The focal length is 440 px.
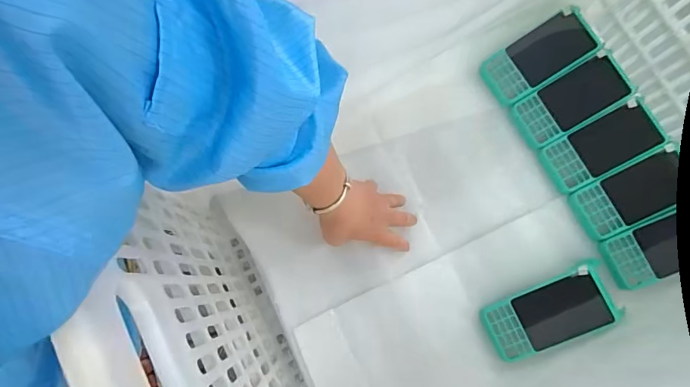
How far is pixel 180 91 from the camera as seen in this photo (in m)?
0.218

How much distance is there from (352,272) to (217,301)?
0.666 ft

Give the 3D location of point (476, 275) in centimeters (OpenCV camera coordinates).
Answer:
(17.6, 11.0, 59.6)

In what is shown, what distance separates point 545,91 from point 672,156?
0.589ft

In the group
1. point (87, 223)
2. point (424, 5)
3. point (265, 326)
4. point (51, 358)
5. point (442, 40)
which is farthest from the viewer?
point (265, 326)

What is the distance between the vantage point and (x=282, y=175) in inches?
14.06

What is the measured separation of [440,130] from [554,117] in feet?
0.512

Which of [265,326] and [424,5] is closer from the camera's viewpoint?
[424,5]

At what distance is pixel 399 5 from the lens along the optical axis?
15.28 inches

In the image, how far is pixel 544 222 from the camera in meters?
0.601

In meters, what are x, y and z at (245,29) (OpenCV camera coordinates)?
(-0.052, -0.086, 0.232)

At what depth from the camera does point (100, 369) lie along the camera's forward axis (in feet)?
0.678

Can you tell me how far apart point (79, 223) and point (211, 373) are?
0.627 ft

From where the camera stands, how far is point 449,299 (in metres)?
0.590

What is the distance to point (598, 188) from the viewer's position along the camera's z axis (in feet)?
1.955

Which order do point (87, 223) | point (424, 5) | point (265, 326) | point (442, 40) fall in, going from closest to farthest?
1. point (87, 223)
2. point (424, 5)
3. point (442, 40)
4. point (265, 326)

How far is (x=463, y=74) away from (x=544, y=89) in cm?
11.2

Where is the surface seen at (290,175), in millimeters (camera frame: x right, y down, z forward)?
(-44, -14, 360)

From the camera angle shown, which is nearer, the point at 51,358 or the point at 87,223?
the point at 87,223

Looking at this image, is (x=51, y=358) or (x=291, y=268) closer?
(x=51, y=358)

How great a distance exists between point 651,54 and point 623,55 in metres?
0.044

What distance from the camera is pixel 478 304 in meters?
0.591

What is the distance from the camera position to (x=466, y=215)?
606 mm
